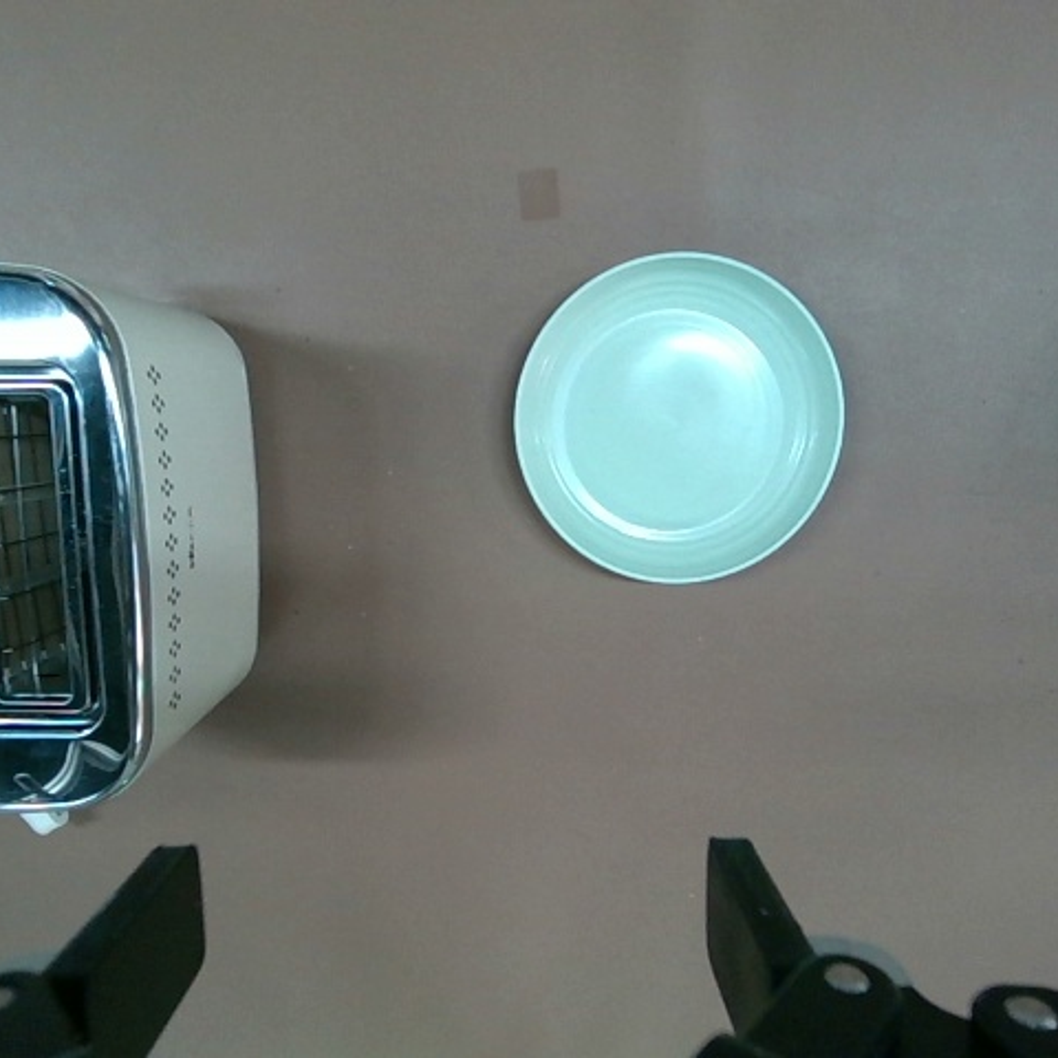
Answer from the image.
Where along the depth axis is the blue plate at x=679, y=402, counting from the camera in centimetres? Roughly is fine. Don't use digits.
fifty-three centimetres
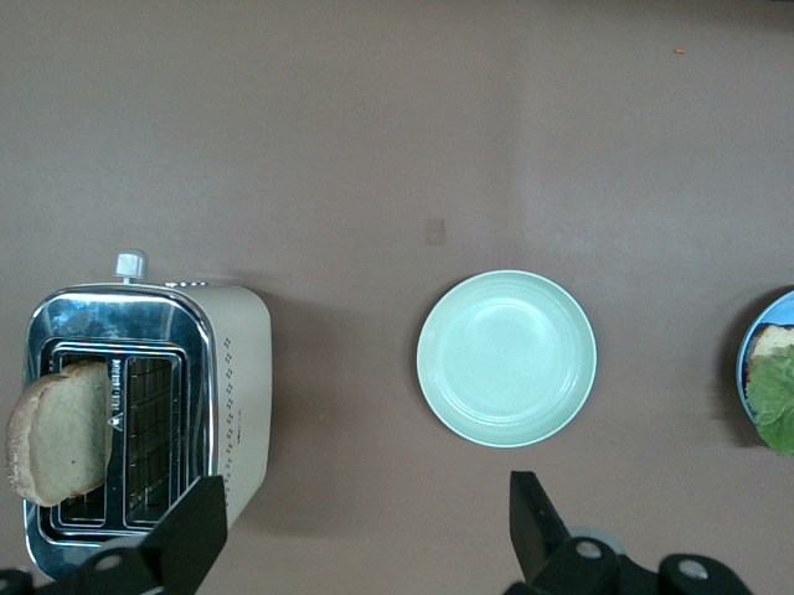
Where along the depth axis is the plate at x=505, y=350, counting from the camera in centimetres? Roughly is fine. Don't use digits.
fifty-five centimetres
